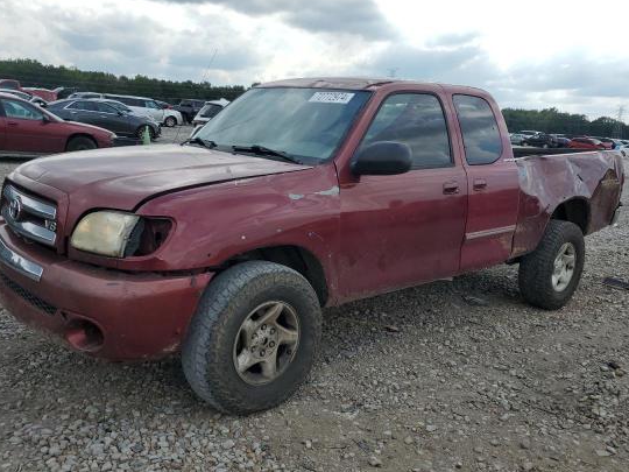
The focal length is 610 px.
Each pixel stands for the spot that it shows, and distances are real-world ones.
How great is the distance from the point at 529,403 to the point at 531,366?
587 mm

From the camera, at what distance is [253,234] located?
9.86ft

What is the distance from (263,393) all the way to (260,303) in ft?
1.64

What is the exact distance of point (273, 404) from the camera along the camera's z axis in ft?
10.5

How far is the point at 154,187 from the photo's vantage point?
2.88 metres

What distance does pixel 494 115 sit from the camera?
477 centimetres

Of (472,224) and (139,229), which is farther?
(472,224)

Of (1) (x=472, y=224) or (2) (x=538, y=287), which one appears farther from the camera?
(2) (x=538, y=287)

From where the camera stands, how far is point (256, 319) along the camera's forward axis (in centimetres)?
311

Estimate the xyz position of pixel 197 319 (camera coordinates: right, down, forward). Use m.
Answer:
(-0.56, 0.40, 2.90)

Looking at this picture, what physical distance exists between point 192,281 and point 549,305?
3.56 m

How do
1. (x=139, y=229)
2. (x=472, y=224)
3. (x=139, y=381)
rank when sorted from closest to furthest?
(x=139, y=229) < (x=139, y=381) < (x=472, y=224)

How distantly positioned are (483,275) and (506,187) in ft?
6.23

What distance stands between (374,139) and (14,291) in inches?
86.0

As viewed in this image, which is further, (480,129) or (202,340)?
(480,129)

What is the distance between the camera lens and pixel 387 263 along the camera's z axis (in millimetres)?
3771

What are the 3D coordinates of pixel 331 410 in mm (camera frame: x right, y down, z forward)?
(93, 960, 3307)

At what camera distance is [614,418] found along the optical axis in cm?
341

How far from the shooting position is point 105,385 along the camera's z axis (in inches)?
133

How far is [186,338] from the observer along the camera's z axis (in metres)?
2.93

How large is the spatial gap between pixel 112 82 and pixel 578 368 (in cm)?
4366

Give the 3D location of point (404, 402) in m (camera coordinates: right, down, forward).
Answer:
(0.52, 0.96, 3.46)

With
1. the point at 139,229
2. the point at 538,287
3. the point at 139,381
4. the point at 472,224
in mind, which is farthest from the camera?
the point at 538,287
